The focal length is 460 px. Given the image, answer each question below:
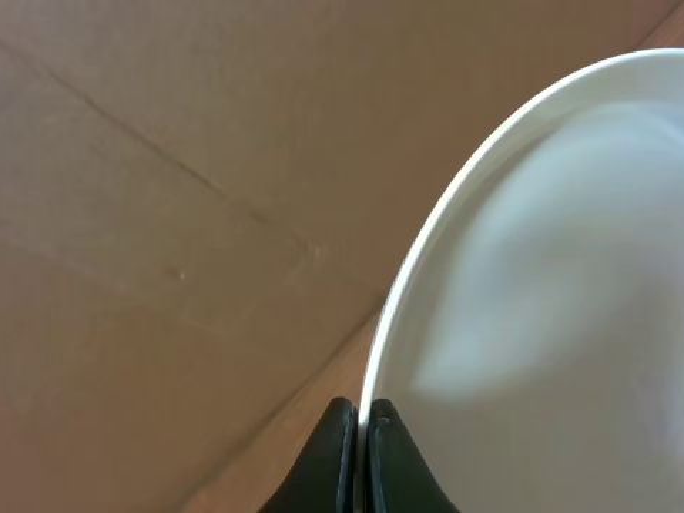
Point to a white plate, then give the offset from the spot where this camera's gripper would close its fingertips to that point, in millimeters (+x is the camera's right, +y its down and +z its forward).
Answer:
(587,285), offset (65, -26, 30)

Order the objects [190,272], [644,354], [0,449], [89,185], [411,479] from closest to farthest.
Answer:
[411,479] < [644,354] < [89,185] < [190,272] < [0,449]

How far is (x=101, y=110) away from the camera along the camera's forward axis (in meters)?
0.403

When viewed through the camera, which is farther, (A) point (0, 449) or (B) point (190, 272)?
(A) point (0, 449)

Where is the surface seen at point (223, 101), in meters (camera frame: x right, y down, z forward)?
(-0.107, -0.140, 0.422)

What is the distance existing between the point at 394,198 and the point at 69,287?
1.143ft

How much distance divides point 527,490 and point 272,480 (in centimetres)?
50.9

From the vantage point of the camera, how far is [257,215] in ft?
1.590

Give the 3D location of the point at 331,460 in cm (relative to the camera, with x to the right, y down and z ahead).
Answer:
(-0.1, 3.0, 6.7)

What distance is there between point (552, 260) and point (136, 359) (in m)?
0.526

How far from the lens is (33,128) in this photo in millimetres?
397

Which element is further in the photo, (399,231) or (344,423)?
(399,231)

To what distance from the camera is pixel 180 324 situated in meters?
0.530

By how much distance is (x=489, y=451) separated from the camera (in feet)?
0.390

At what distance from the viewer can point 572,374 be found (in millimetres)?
125

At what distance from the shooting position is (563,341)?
0.406 feet

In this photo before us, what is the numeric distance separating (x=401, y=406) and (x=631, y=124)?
9.4 centimetres

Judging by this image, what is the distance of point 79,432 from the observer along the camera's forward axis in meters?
0.580
